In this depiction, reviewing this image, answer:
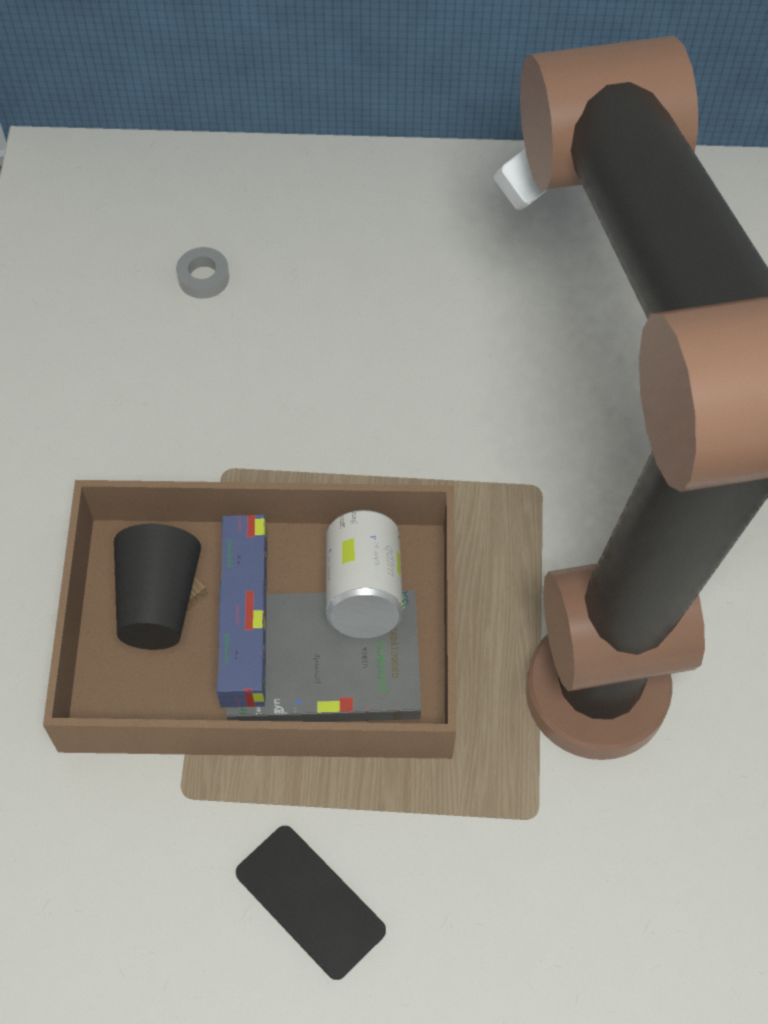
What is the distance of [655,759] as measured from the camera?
1432 millimetres

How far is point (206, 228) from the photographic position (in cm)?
174.0

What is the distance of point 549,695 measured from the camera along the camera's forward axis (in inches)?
56.05

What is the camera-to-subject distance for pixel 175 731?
1374mm

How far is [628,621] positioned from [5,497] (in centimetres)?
71.2

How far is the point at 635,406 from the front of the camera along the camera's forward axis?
1625mm

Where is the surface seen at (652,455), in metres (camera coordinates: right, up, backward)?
(0.181, 0.038, -0.998)

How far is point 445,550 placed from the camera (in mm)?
1491

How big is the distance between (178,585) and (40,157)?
662mm

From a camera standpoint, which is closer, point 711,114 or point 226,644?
point 226,644

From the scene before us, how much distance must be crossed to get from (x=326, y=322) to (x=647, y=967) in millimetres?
772

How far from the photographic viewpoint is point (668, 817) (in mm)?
1405

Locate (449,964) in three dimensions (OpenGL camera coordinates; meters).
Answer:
(0.059, -0.408, -1.339)

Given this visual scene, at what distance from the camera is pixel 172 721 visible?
53.81 inches

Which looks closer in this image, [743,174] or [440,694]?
[440,694]

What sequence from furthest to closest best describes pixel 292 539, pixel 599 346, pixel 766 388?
pixel 599 346
pixel 292 539
pixel 766 388

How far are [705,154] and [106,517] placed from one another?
847 millimetres

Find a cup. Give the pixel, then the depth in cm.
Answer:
(153, 583), 140.0 cm
